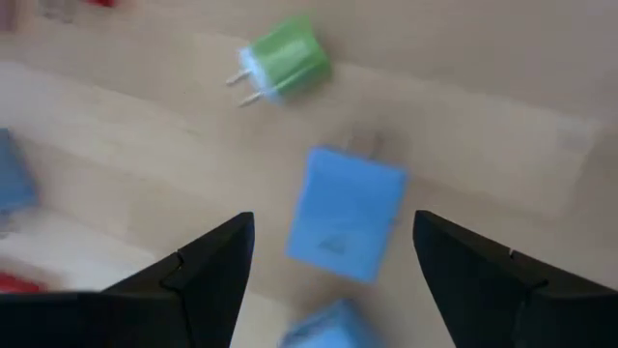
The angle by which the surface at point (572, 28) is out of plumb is 90 degrees.
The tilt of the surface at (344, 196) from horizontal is 4 degrees.
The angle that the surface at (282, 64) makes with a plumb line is 74 degrees.
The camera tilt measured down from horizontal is 74 degrees.
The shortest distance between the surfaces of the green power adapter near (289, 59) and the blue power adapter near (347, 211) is 28 mm.
